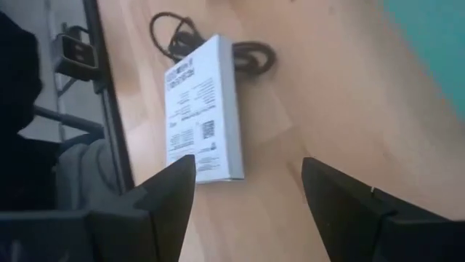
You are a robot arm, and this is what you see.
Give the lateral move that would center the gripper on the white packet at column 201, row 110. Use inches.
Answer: 1.4 inches left
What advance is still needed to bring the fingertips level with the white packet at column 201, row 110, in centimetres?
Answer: 9.2 centimetres
